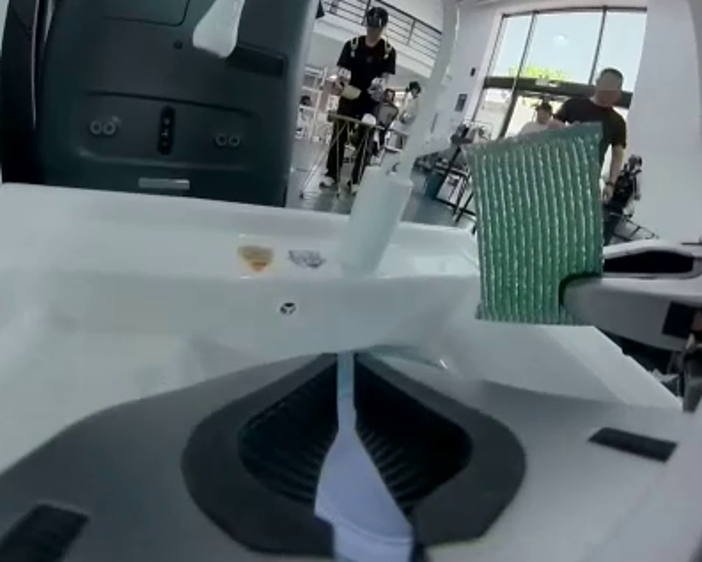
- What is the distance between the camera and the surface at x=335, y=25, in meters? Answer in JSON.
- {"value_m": 3.704}
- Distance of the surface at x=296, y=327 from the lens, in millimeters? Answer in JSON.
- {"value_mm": 301}
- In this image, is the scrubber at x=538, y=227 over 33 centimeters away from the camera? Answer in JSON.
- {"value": false}
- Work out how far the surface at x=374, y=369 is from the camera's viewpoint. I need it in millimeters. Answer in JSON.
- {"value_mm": 101}
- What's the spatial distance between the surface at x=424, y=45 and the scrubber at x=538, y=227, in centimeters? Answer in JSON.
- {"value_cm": 703.1}
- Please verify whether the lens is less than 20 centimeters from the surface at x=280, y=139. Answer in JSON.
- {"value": false}
